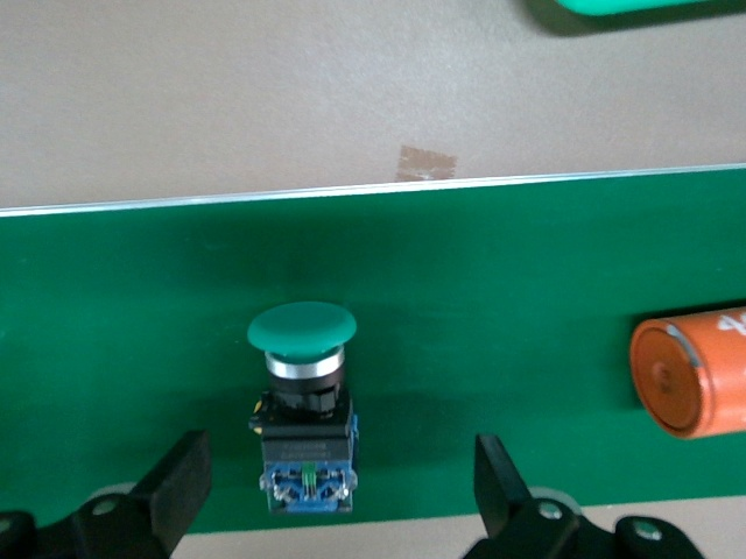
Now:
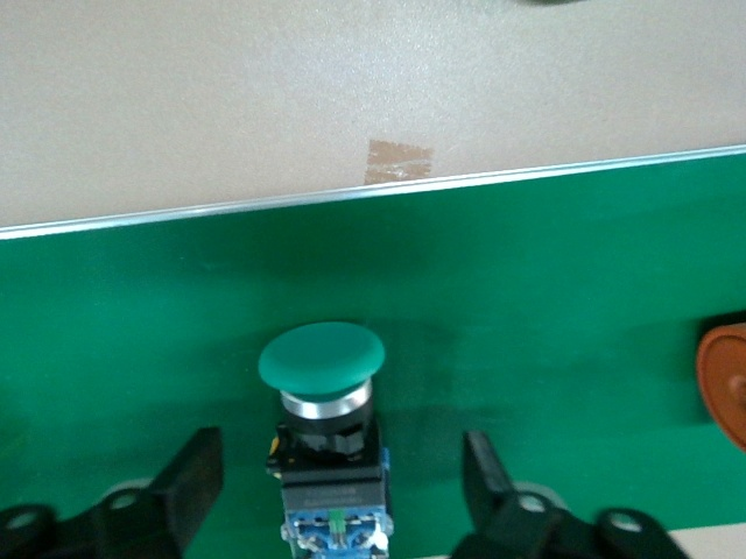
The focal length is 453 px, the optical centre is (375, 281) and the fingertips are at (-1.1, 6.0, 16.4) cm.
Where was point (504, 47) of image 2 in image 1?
[523, 71]
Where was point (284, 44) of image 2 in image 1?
[332, 58]
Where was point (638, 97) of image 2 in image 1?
[638, 120]
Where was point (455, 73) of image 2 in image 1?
[480, 92]
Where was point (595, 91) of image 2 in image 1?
[600, 113]
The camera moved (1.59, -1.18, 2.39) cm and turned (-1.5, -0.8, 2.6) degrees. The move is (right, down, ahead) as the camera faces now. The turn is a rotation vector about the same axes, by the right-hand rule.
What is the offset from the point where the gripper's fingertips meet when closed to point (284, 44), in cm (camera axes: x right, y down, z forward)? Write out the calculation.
In image 1: (332, 58)
Lens distortion: small
With the camera's turn undone = (332, 58) rotated by (1.5, 0.8, -2.6) degrees = (327, 45)
Disparity in x = 327 − 284 = 43 px
Pixels from centre = 327 − 375 = -48 px
Depth = (focal length × move right − pixels from centre × move ahead) ÷ disparity = (453 × 1.59 − (-48) × 2.39) ÷ 43 = (720.27 − (-114.72)) ÷ 43 = 834.99 ÷ 43 = 19.4 cm
Right of the camera ≈ -3.9 cm
Down from the camera ≈ -10.3 cm
Offset = (right, down, depth) − fingertips = (-3.9, -10.3, 19.4) − (-1.1, 6.0, 16.4) = (-2.8, -16.3, 3.0) cm
Between the fingers? no
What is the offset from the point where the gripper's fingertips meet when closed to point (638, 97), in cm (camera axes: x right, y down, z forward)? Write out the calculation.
In image 1: (638, 120)
Lens distortion: small
With the camera's turn undone = (638, 120) rotated by (1.5, 0.8, -2.6) degrees = (641, 93)
Disparity in y = 93 − 97 = -4 px, too small to triangulate
Estimated depth ≈ 20.2 cm
Right of the camera ≈ 11.9 cm
Down from the camera ≈ -8.3 cm
Offset = (right, down, depth) − fingertips = (11.9, -8.3, 20.2) − (-1.1, 6.0, 16.4) = (13.0, -14.3, 3.8) cm
Between the fingers? no
